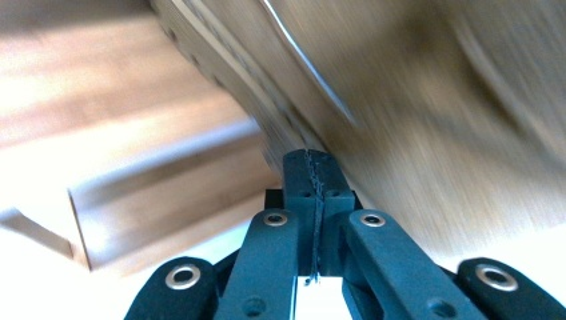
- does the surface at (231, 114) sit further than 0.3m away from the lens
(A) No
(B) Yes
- (A) No
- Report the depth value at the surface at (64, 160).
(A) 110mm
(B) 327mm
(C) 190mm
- (A) 110mm
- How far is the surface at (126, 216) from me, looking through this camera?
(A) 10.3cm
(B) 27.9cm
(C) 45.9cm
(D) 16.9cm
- (B) 27.9cm
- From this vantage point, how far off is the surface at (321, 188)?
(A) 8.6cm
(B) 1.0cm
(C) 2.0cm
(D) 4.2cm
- (A) 8.6cm
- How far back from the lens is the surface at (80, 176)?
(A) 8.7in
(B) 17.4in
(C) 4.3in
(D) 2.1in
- (C) 4.3in
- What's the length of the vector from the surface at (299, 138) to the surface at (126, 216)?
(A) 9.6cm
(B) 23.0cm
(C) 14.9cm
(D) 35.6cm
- (B) 23.0cm
